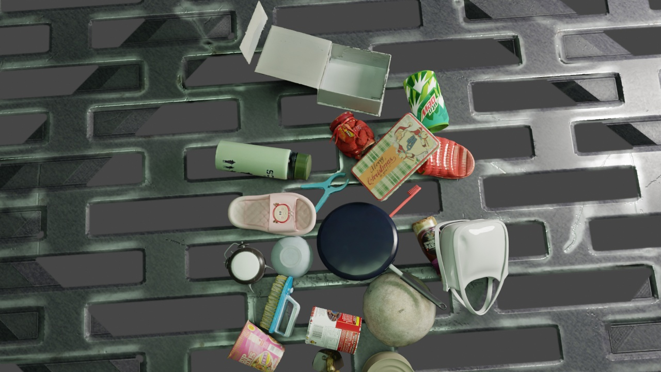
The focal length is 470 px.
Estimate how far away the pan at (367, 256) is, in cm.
111.7
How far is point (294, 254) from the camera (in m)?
1.138
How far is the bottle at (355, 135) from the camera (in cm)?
117.6
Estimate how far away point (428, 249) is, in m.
1.116
